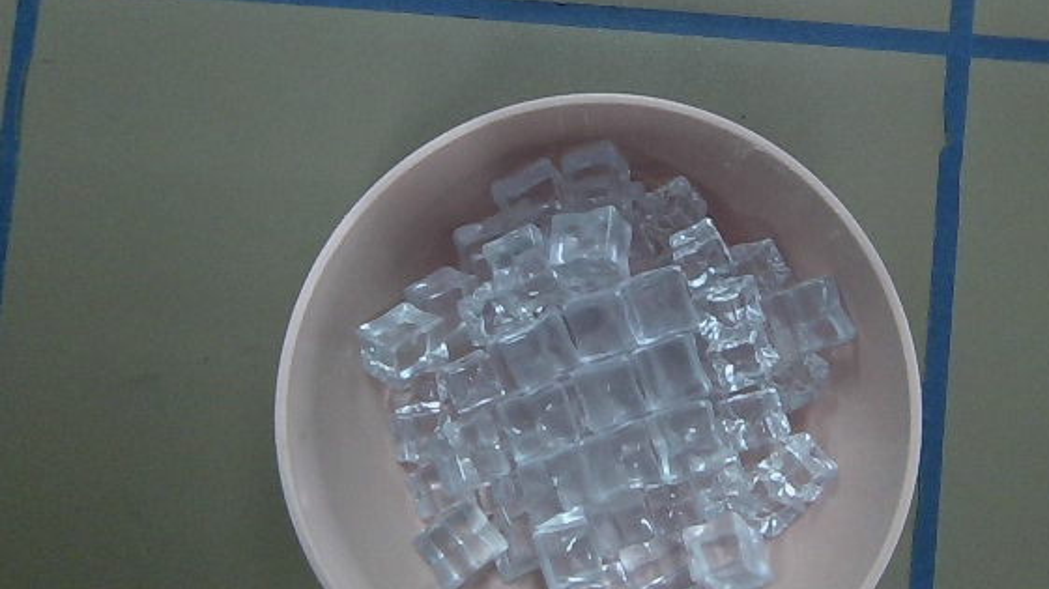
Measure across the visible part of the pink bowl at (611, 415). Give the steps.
Real size ≈ 20.2 cm
Endpoints: (275, 415), (919, 415)
Size in the image = 919 - 275 = 644 px
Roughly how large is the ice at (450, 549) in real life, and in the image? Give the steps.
Real size ≈ 2.5 cm
Endpoints: (430, 565), (486, 522)
Size in the image = sqrt((486 - 430)^2 + (565 - 522)^2) = 71 px
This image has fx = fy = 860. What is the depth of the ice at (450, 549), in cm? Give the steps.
Depth = focal length * real size / size in the image = 860 * 2.5 / 71 = 30.3 cm
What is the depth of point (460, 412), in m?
0.321
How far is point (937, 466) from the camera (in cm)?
36.4
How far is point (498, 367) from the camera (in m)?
0.316
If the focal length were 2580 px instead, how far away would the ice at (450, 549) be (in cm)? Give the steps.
Depth = focal length * real size / size in the image = 2580 * 2.5 / 71 = 90.8 cm
